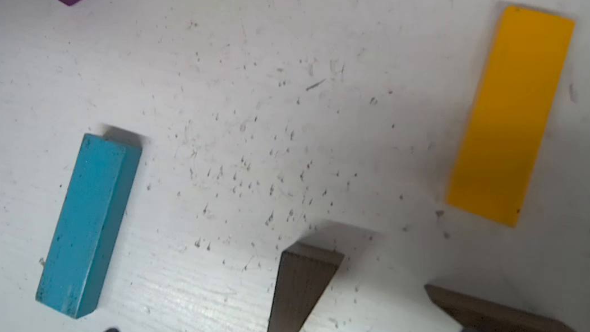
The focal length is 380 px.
**how far apart the yellow bar at pixel (511, 110) and the blue bar at pixel (107, 161)
Use centimeters. Roughly is fine.**
20 centimeters

**Which is nearer to us in this shot, the blue bar at pixel (107, 161) or the yellow bar at pixel (511, 110)?**
the yellow bar

**How wide is the blue bar at pixel (107, 161), for grasping purposes? Use centimeters. Roughly is fine.**
3 centimeters

